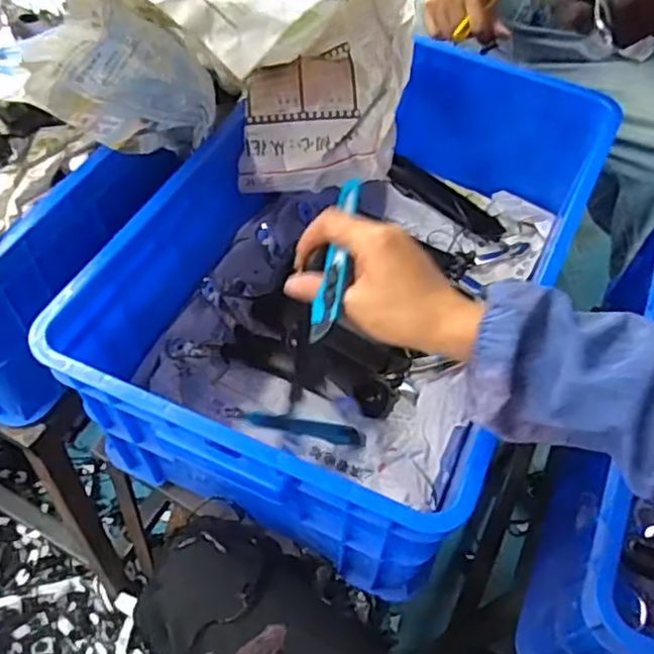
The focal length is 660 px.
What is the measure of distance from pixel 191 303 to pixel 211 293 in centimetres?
2.4

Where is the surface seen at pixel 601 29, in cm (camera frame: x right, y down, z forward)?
(24.4, -26.5, 58.9)

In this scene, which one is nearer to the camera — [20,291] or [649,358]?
[649,358]

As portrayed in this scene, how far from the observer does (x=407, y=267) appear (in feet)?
1.361

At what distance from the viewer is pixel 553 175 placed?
30.13 inches

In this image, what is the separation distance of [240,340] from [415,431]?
20.8cm

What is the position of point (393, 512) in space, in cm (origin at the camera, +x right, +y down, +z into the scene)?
(4.3, 12.0, 42.9)

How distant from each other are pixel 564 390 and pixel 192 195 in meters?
0.397

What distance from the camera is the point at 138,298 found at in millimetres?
608

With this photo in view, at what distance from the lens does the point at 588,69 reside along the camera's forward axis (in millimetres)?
958

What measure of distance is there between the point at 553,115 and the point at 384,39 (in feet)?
0.687

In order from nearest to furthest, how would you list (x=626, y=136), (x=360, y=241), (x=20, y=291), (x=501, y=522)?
(x=360, y=241)
(x=20, y=291)
(x=626, y=136)
(x=501, y=522)

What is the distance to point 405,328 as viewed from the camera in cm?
41.6

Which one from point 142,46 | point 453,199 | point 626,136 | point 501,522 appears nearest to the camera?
point 142,46

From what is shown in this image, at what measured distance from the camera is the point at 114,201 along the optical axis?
608 mm

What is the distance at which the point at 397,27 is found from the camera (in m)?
0.644

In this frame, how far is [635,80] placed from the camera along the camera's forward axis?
917 mm

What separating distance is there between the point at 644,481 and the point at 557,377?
0.239 ft

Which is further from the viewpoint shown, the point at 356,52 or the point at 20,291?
the point at 356,52

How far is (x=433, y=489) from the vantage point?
576 mm

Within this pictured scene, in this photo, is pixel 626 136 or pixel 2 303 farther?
pixel 626 136

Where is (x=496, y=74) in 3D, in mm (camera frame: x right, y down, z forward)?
(186, -278, 727)

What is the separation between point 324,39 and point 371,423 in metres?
0.383
